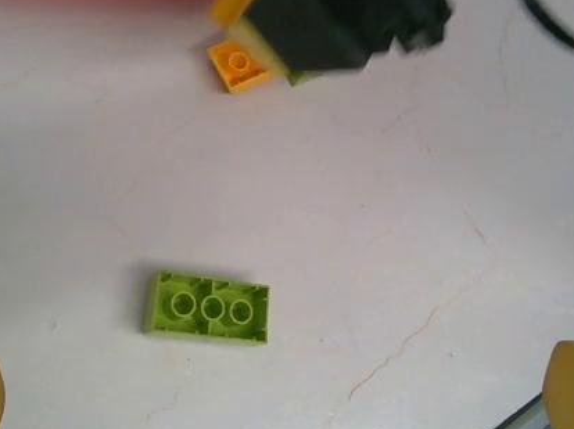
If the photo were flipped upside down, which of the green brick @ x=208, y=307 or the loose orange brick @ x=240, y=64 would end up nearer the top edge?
the green brick
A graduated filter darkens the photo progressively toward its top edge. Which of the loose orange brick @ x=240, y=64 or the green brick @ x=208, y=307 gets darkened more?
the loose orange brick
